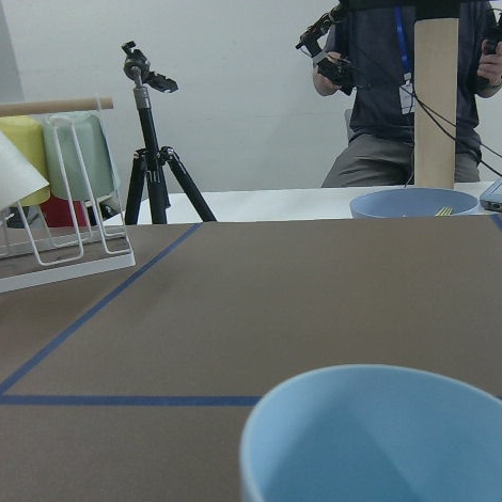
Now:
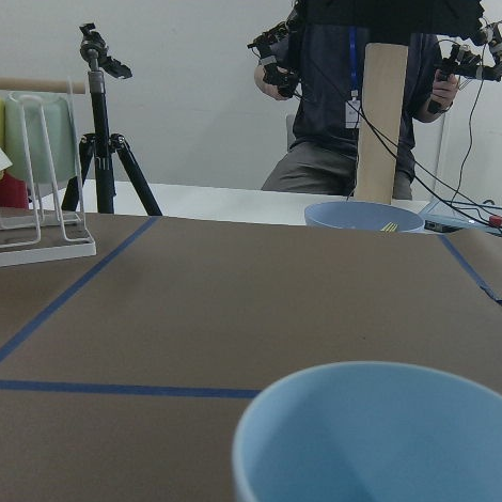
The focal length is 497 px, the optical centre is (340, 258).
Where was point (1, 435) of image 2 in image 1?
[7, 448]
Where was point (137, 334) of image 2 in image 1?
[155, 342]
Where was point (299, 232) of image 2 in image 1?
[341, 225]
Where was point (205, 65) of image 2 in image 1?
[265, 71]
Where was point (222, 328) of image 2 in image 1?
[240, 330]
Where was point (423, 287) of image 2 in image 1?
[464, 273]
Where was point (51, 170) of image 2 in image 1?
[88, 186]
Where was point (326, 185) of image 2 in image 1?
[386, 176]
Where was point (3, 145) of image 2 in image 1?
[44, 167]
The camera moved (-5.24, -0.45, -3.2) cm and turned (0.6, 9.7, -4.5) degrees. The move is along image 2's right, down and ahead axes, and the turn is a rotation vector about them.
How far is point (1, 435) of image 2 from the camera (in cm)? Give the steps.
In image 1: (7, 448)
Lens distortion: small
Corrected for the turn = (7, 448) rotated by (-0.6, -9.7, 4.5) degrees = (-151, 448)
Shift in x = -151 - 1 = -152 px
Pixels from centre = -151 - 340 = -491 px
Depth = (focal length * move right - pixels from centre * move ahead) / shift = (497 * (-5.24) - (-491) * (-3.2)) / (-152) = (-2604.28 - 1571.2) / (-152) = -4175.48 / (-152) = 27.5 cm
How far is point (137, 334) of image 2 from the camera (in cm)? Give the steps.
In image 1: (155, 342)
Lens distortion: small
Corrected for the turn = (155, 342) rotated by (-0.6, -9.7, 4.5) degrees = (44, 335)
Shift in x = 44 - 137 = -93 px
Pixels from centre = 44 - 340 = -296 px
Depth = (focal length * move right - pixels from centre * move ahead) / shift = (497 * (-5.24) - (-296) * (-3.2)) / (-93) = (-2604.28 - 947.2) / (-93) = -3551.48 / (-93) = 38.2 cm
